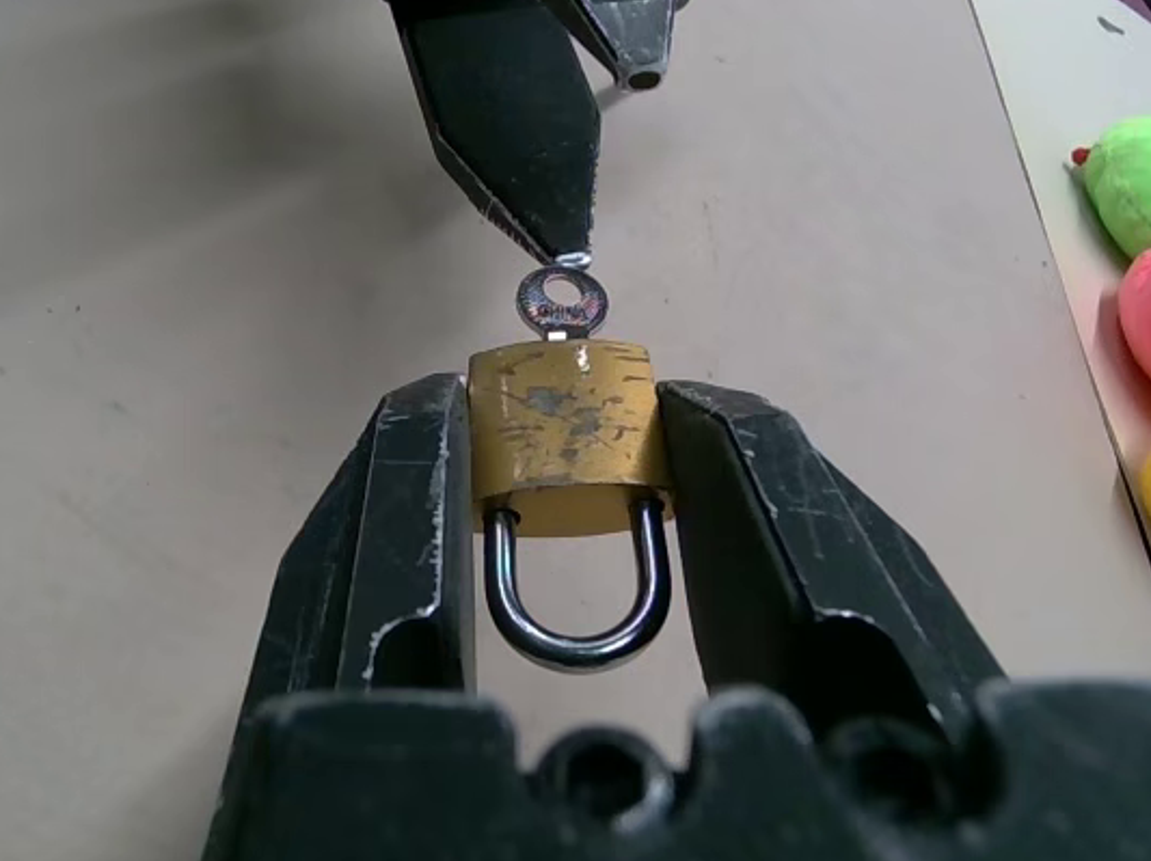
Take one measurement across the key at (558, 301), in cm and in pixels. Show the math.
Real size ~ 1.3 cm
Endpoints: (516, 304), (607, 299)
Size in pixels = sqrt((607 - 516)**2 + (304 - 299)**2) = 91 px
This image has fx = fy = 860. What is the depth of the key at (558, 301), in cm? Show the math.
Distance from the camera = focal length * real size / size in pixels = 860 * 1.3 / 91 = 12.3 cm
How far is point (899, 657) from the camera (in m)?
0.06
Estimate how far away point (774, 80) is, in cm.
31.6
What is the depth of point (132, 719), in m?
0.13
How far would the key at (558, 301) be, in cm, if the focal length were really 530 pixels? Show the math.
Distance from the camera = focal length * real size / size in pixels = 530 * 1.3 / 91 = 7.6 cm
